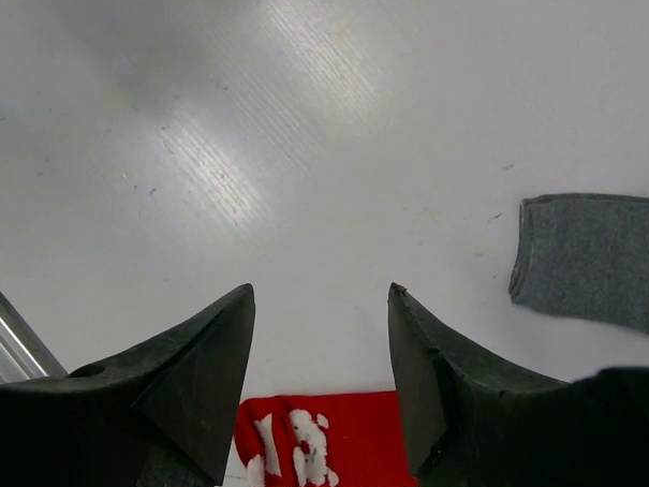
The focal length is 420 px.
Input: I need the actual distance from the surface at x=611, y=103 to the surface at x=123, y=161, not the on-screen one. (Unit: millimetres)
Output: 370 millimeters
Input: Which lies at the greater depth: the surface at x=611, y=103 or the surface at x=391, y=471?
Output: the surface at x=391, y=471
Input: Is the surface at x=166, y=380 nearer to the point the photo was taken from than the surface at x=557, y=26?
Output: yep
Input: Which is nearer to the camera, would you say: the surface at x=521, y=265 or the surface at x=123, y=161?
Output: the surface at x=521, y=265
Input: the surface at x=516, y=229 further than 710 millimeters from cam
Output: nope
Input: Q: distance between the surface at x=166, y=380 and the surface at x=521, y=265 in millimetres?
Output: 277 millimeters
Input: Give me the direct distance from the surface at x=557, y=26 to the surface at x=516, y=229. (Unit: millimetres)
Output: 139 millimeters
